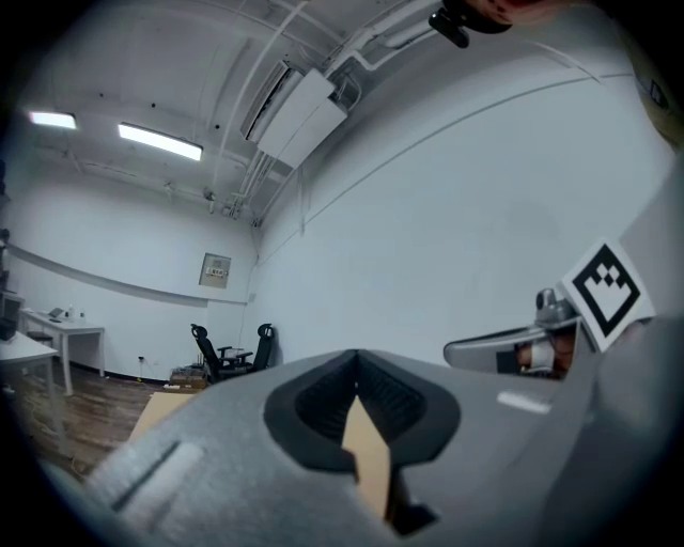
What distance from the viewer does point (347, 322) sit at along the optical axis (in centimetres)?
90.5

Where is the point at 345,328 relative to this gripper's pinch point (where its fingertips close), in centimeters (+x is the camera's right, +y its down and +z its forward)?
(-2.6, 27.8, 79.6)

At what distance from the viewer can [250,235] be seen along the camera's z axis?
267.0 cm

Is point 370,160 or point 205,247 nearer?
point 370,160

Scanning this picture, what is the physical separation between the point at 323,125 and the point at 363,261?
1328 mm

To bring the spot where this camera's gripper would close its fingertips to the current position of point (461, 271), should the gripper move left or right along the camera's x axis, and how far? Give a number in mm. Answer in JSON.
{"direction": "right", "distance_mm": 421}

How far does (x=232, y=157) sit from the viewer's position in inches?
59.93

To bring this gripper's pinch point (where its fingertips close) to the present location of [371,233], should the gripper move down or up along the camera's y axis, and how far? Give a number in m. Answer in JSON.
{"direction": "up", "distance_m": 0.274}

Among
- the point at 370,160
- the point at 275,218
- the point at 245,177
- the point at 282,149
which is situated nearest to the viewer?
the point at 370,160

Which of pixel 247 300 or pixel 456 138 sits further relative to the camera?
pixel 247 300

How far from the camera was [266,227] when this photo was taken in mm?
2625

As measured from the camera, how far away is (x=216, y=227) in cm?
224.5

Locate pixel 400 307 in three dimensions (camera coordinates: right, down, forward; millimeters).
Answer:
(230, 160, 698)

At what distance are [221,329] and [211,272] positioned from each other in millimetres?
904

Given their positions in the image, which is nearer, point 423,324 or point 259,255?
point 423,324

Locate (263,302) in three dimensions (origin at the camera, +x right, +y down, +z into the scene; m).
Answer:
(-1.148, 0.422, 2.000)

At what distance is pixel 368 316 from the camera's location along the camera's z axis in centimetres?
81.3

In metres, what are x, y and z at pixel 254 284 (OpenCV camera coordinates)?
(-1.550, 0.217, 2.438)

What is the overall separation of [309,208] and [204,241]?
198.4 cm

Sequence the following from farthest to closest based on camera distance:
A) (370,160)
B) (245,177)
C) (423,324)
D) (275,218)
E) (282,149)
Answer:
1. (275,218)
2. (245,177)
3. (282,149)
4. (370,160)
5. (423,324)

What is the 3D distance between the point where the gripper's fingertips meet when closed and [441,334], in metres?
0.581

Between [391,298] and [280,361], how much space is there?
4.419ft

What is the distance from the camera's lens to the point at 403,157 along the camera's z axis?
0.838 m

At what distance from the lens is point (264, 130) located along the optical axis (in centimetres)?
116.7

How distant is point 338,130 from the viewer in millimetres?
1436

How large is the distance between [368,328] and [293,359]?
87.6 cm

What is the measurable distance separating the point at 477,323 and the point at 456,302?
4.10 inches
